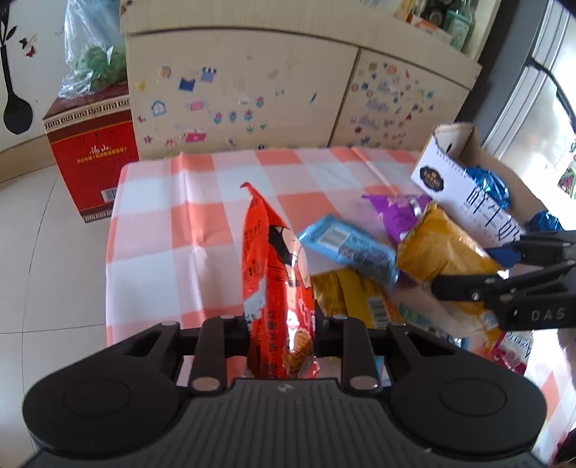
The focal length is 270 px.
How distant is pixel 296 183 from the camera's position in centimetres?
29.6

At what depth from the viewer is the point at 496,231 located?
250 millimetres

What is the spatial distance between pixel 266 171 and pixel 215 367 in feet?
0.86

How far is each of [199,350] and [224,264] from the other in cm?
13.9

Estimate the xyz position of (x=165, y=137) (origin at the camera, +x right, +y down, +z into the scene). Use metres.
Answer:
(-0.144, -0.124, 0.285)

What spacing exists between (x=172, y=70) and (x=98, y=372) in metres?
0.28

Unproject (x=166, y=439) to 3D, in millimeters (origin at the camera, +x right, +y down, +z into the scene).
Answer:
(-24, 40, 39)

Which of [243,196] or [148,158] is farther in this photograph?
[148,158]

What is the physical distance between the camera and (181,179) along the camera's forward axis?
268mm

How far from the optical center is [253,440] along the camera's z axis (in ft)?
0.14

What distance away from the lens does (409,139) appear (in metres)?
0.41

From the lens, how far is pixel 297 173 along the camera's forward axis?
1.014 ft

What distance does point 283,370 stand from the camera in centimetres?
8.6

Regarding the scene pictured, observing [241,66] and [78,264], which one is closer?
[241,66]

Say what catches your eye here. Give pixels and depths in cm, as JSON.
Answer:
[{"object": "red snack bag", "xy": [277, 288], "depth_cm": 9.6}]

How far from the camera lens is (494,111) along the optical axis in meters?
0.37

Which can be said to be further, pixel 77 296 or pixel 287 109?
pixel 77 296

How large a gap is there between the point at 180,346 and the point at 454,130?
42.7 centimetres
